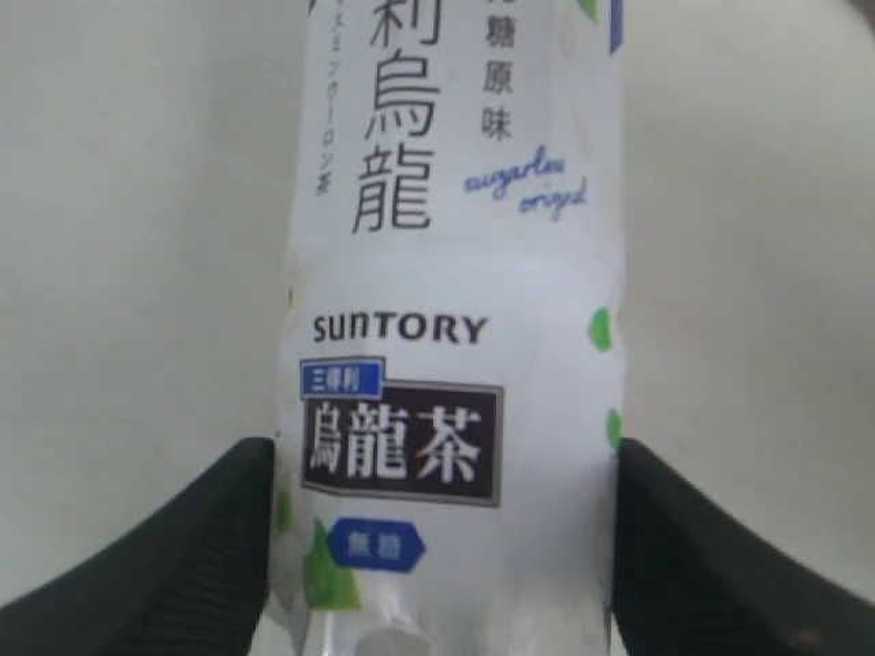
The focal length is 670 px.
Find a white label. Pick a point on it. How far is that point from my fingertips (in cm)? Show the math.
Where the fingertips would meet: pixel (443, 490), depth ≈ 12.0 cm
White label: pixel (451, 274), depth ≈ 9.3 cm
Ahead = object depth − fingertip depth = 9.3 − 12.0 = -2.7 cm
Right of the fingertips ≈ 0.1 cm
Down from the fingertips ≈ -3.7 cm
Total distance = √(ahead² + right² + down²) = √((-2.7)² + 0.1² + (-3.7)²) = 4.6 cm
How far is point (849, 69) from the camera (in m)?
0.18
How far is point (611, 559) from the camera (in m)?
0.11
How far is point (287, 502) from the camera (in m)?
0.10
